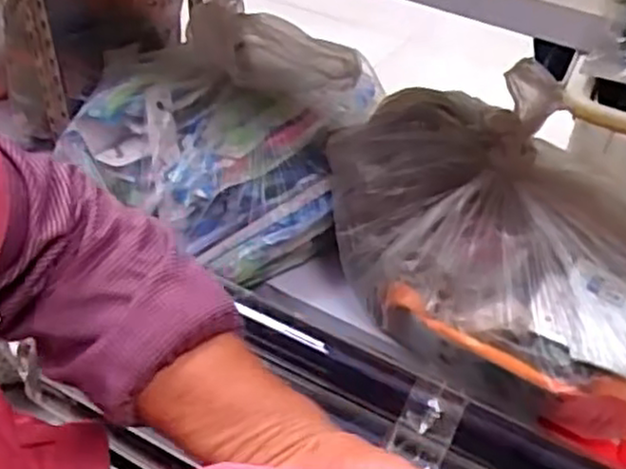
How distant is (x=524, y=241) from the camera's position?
700 mm

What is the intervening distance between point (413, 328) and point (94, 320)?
46.2 centimetres

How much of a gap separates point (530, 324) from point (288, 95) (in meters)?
0.408

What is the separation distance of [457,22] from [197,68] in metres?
0.895

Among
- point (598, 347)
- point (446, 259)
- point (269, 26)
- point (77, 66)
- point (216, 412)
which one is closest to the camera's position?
point (216, 412)

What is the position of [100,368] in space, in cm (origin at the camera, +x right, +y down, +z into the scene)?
(-10.3, 6.5, 35.3)

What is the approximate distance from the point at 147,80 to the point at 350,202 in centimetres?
31.6

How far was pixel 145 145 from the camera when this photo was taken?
2.917 ft

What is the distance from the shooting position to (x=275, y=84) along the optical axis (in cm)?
89.3

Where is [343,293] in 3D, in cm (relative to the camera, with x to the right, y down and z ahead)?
(3.9, 7.5, 90.9)

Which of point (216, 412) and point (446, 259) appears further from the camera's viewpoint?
point (446, 259)

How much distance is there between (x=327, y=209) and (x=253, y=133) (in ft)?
0.442

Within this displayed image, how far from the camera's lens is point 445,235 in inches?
29.35

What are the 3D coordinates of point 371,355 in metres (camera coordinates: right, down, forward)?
(0.059, 0.121, 0.717)

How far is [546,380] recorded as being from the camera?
66.5 centimetres

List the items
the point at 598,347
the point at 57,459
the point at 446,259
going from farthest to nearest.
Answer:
the point at 446,259 → the point at 598,347 → the point at 57,459

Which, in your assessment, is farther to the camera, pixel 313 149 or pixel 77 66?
pixel 77 66

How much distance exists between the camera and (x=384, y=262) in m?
0.800

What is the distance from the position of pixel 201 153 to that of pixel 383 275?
26.3 centimetres

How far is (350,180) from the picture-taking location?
823mm

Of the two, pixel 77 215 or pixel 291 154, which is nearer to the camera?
pixel 77 215

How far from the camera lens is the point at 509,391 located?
28.68 inches

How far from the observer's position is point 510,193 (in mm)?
721
